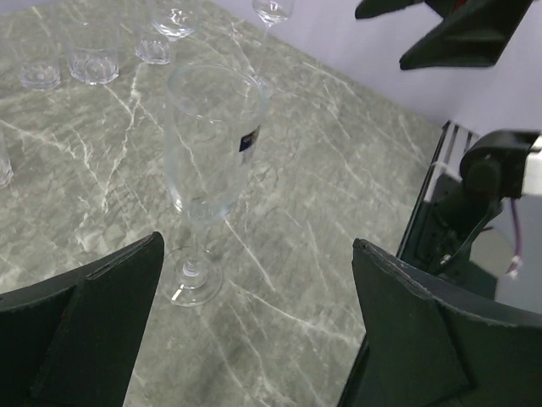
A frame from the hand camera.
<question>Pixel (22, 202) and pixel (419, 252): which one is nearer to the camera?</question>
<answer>pixel (22, 202)</answer>
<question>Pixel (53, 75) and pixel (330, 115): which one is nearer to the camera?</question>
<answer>pixel (53, 75)</answer>
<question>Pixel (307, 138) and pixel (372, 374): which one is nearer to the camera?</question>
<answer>pixel (372, 374)</answer>
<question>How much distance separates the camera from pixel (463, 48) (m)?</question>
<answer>0.267</answer>
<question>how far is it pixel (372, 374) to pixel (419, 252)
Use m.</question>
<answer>0.175</answer>
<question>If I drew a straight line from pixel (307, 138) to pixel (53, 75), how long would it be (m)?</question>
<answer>0.377</answer>
